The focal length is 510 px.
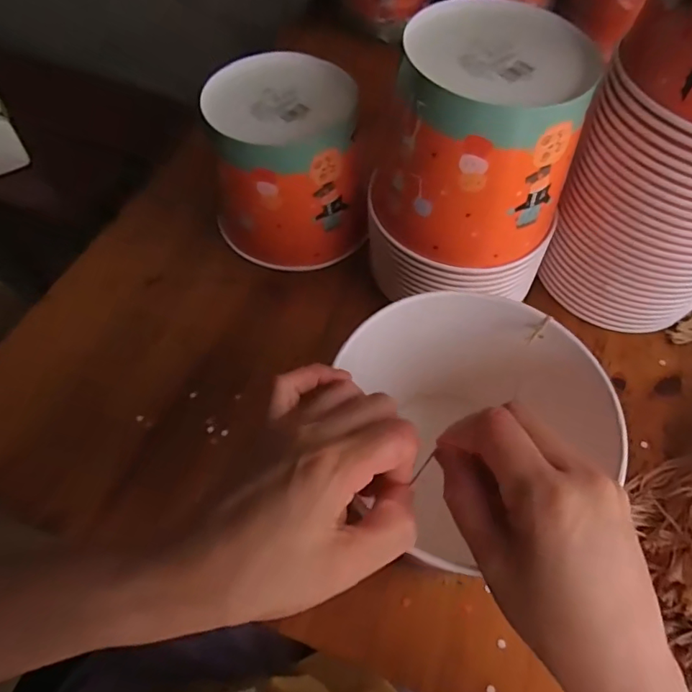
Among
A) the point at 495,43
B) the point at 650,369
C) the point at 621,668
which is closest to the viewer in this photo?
the point at 621,668

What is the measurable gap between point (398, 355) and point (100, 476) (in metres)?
0.257

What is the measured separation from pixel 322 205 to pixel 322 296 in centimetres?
8.2

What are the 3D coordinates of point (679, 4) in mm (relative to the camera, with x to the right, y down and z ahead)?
(197, -202, 274)

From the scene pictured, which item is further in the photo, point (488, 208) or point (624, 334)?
point (624, 334)

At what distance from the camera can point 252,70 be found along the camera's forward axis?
43.3cm

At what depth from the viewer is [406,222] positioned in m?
0.385

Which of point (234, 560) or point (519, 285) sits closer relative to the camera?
point (234, 560)

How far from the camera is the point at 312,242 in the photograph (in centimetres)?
47.4

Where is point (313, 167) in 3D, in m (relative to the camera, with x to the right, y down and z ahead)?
(-0.026, -0.148, 0.414)

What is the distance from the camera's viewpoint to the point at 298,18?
75.0 cm

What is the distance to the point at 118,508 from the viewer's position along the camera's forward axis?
403 mm

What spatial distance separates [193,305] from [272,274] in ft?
0.257

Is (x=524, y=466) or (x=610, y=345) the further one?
(x=610, y=345)

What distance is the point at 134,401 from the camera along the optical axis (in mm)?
435

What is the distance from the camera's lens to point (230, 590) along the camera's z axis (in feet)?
0.682

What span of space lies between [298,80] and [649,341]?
1.300ft

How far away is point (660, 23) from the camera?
291 millimetres

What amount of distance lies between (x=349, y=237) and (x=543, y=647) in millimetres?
372

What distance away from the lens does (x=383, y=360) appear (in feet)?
1.038

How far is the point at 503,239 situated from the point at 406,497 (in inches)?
8.61

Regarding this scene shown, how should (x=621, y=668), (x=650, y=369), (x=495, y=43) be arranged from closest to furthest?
1. (x=621, y=668)
2. (x=495, y=43)
3. (x=650, y=369)

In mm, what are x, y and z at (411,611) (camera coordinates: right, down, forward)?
(45, 180, 351)
